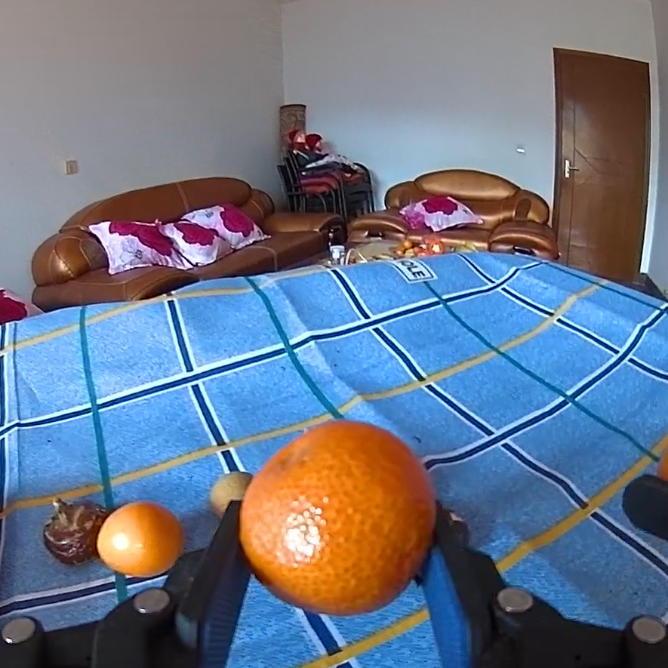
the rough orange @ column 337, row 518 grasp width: 0.04 meters
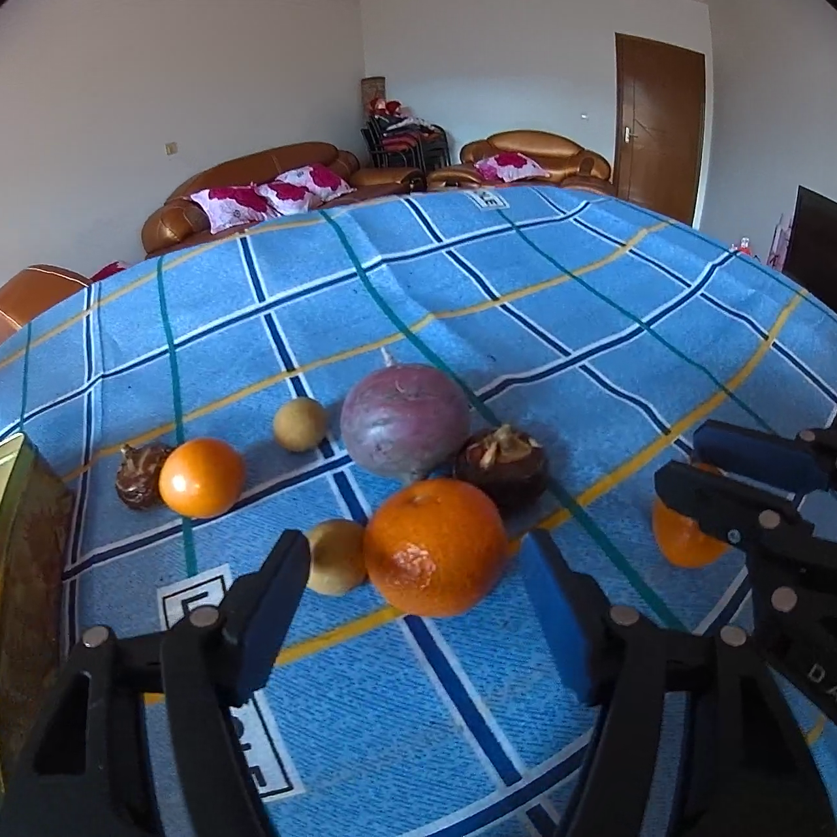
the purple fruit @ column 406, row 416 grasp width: 0.05 meters
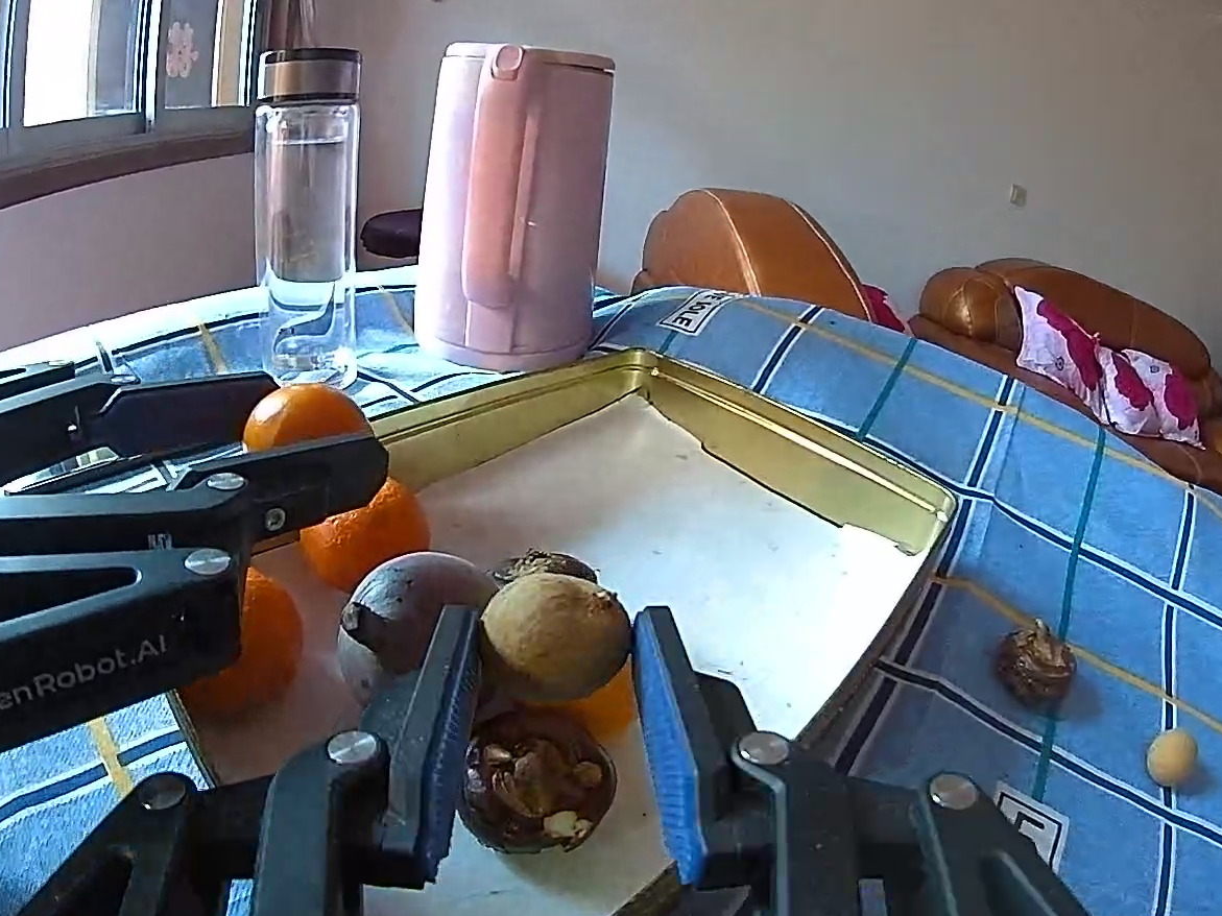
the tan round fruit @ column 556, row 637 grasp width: 0.03 meters
